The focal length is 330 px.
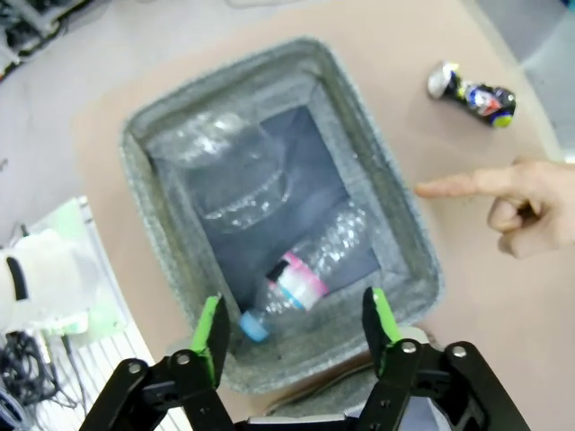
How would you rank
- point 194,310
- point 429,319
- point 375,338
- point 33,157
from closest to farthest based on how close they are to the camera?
point 375,338 → point 194,310 → point 429,319 → point 33,157

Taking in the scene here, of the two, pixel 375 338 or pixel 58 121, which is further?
pixel 58 121

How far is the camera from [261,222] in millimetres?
353

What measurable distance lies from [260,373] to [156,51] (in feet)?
4.869

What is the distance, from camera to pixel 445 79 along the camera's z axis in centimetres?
32.4

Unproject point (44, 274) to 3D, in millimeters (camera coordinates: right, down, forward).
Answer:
(-332, 70, 365)

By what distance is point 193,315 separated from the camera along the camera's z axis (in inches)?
10.73

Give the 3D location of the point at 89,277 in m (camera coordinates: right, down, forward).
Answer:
(-0.321, 0.087, 0.469)

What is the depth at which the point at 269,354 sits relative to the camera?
32.4 centimetres

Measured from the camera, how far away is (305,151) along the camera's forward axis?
35.6 centimetres

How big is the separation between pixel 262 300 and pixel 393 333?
0.738ft

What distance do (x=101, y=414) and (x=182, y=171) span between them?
1.024ft

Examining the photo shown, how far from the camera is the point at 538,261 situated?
1.171 feet

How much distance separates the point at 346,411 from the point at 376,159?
0.237 metres

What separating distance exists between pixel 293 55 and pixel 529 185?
0.814ft

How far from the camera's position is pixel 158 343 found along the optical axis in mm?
349

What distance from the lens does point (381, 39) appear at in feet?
1.229

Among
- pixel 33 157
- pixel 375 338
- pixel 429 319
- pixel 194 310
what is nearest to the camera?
pixel 375 338

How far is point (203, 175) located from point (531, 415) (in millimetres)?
592

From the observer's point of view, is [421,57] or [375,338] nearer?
[375,338]

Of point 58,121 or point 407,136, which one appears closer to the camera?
point 407,136

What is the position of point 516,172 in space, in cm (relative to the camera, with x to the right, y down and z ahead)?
(16.9, -3.7, 19.8)

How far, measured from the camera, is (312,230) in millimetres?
352
